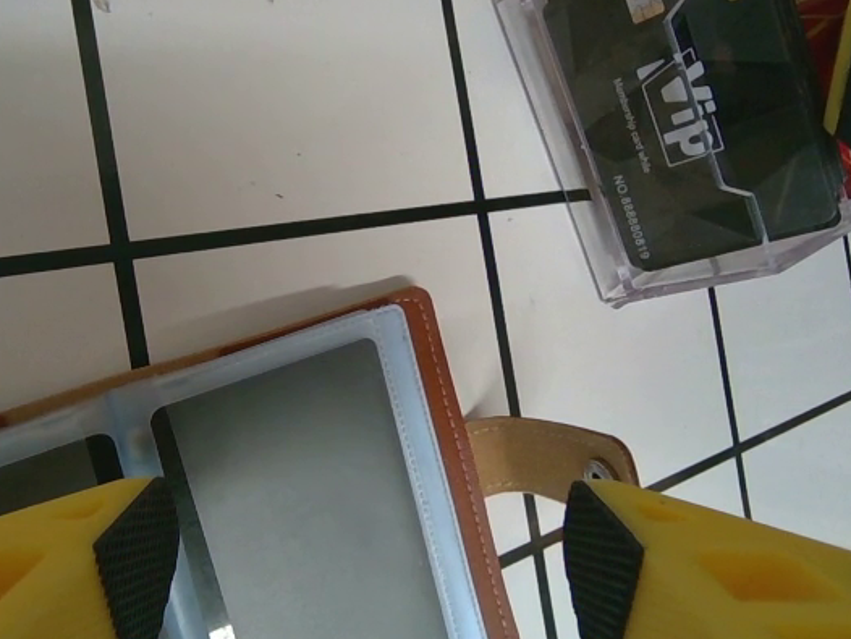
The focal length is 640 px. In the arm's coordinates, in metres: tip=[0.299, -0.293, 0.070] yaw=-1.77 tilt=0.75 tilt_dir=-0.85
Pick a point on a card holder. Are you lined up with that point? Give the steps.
Card holder: at (311, 445)
Spot straight below the gripper: (255, 458)
Gap right in the image ≈ 0.013 m
Gap up in the image ≈ 0.003 m
Image right, in the arm's axes = (cos(yaw), sin(yaw)) = (cos(-1.77), sin(-1.77)) = (-0.198, -0.980)
Image up, in the arm's axes = (-sin(yaw), cos(yaw)) = (0.980, -0.198)
Move = gap right · image right + gap up · image up = 0.013 · (-0.198, -0.980) + 0.003 · (0.980, -0.198) = (0.000, -0.013) m
Goal = tip + move = (0.299, -0.293) + (0.000, -0.013) = (0.299, -0.306) m
Distance to move = √(0.000² + (-0.013)²) = 0.013 m
Lined up (within 0.02 m)? 0.013 < 0.02, so yes
